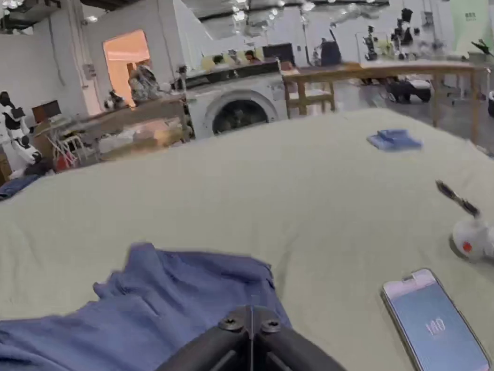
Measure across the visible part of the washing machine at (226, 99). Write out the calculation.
Real size ≈ 59.0 cm
Endpoints: (188, 108), (283, 86)
Apparent size = √((283 - 188)² + (108 - 86)²) = 98 px
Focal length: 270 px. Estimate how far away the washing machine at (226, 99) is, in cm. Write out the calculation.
Distance from the camera = focal length × real size / apparent size = 270 × 59.0 / 98 = 162.6 cm
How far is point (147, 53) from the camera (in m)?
5.729
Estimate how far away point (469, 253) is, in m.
0.275
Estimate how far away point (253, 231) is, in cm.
45.1
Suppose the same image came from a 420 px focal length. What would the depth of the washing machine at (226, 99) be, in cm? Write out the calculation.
Distance from the camera = focal length × real size / apparent size = 420 × 59.0 / 98 = 252.9 cm
